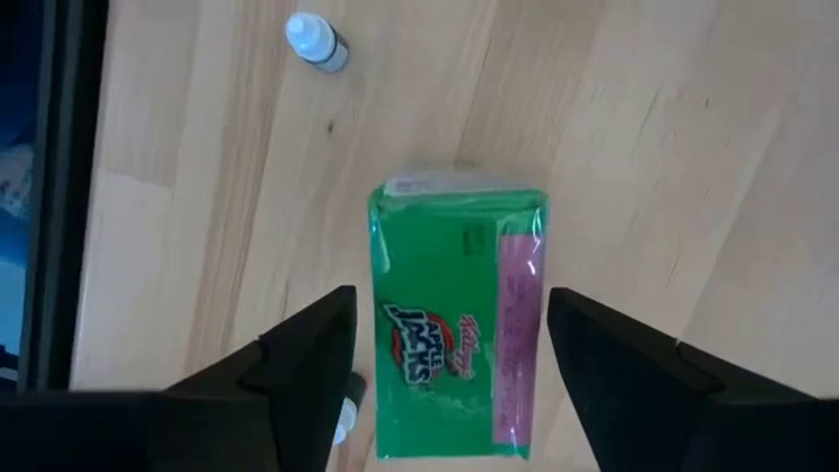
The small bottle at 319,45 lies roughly 12.5 cm from the fingertips.
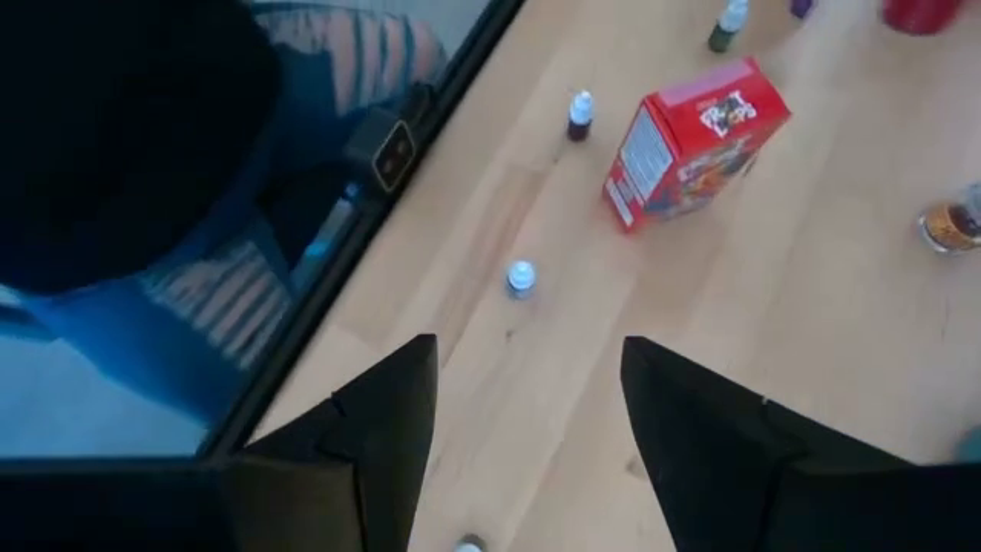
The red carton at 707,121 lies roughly 21.6 cm from the fingertips.
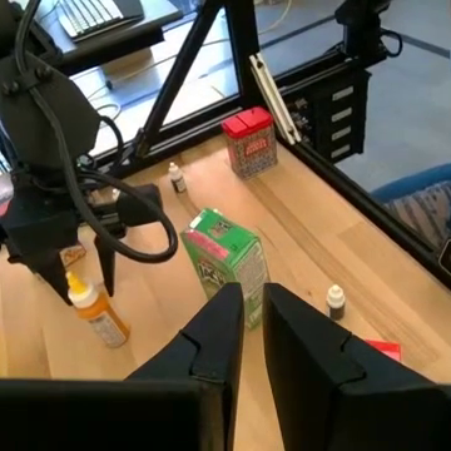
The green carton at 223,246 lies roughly 25.9 cm from the fingertips.
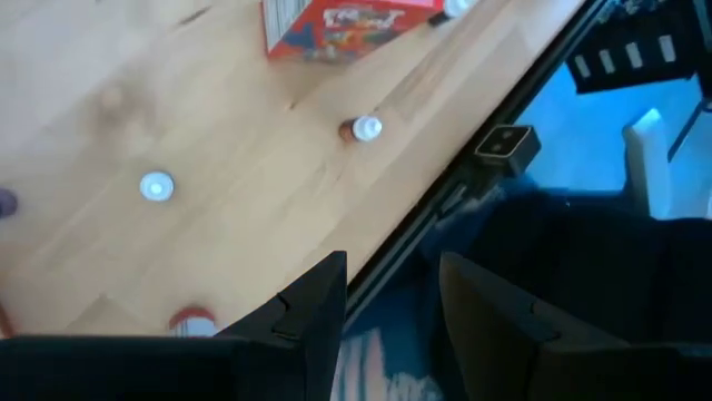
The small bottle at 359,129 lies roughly 18.5 cm from the fingertips.
